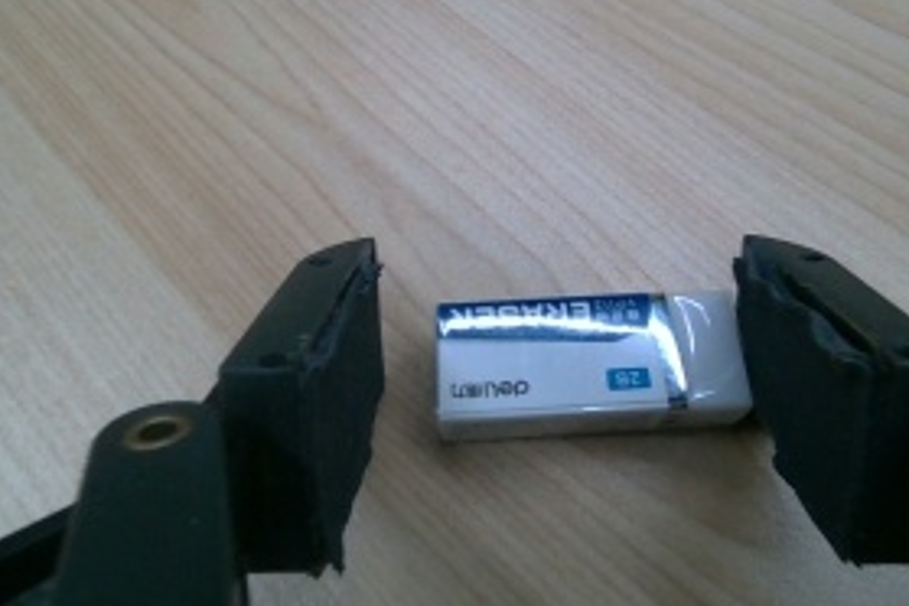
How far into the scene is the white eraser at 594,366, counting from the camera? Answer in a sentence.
From the viewpoint of this photo, the white eraser at 594,366 is 10.0 cm away.
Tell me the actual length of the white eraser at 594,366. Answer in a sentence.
Tip to tip, the white eraser at 594,366 measures about 4.0 cm.
